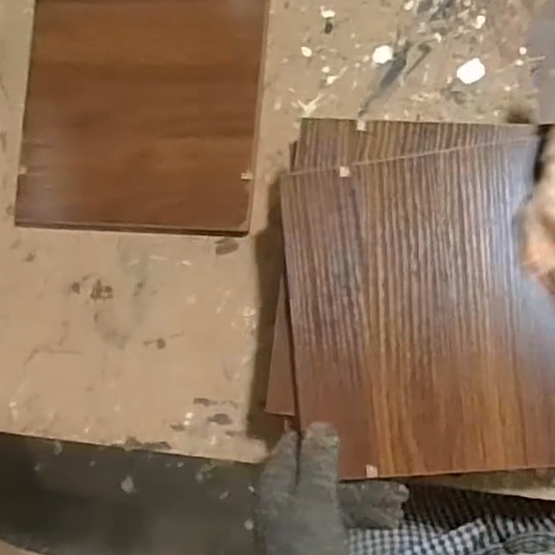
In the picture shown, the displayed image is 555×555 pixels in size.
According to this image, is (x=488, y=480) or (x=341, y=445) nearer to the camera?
(x=341, y=445)

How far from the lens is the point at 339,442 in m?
0.466

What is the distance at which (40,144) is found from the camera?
641 mm

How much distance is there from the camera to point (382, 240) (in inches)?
19.20

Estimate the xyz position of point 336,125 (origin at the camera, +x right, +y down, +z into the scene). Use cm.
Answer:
(4.6, -11.4, 52.6)

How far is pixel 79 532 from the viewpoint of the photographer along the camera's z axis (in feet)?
4.879

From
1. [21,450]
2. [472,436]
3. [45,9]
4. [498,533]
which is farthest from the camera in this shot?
[21,450]

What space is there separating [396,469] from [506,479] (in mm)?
126

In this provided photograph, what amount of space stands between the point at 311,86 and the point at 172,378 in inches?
11.48

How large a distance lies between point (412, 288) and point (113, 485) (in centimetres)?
119.4

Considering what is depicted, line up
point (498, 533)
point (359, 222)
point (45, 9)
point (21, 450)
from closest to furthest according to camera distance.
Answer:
point (359, 222), point (498, 533), point (45, 9), point (21, 450)

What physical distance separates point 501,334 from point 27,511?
1351 millimetres

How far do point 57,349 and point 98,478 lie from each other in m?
0.951

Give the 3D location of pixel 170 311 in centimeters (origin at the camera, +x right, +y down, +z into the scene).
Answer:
(-9.7, 3.5, 59.7)

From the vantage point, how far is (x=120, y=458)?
1.460 meters

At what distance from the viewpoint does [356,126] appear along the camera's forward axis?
0.522 meters

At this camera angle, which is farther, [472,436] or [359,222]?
[359,222]

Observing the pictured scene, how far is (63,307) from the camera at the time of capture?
2.043ft

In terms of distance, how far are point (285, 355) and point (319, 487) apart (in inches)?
4.16

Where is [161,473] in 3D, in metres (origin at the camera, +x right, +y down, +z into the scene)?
(-0.265, 0.459, 1.467)

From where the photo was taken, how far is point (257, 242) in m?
0.599

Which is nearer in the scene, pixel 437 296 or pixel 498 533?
pixel 437 296

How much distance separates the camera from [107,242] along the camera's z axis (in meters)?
0.625
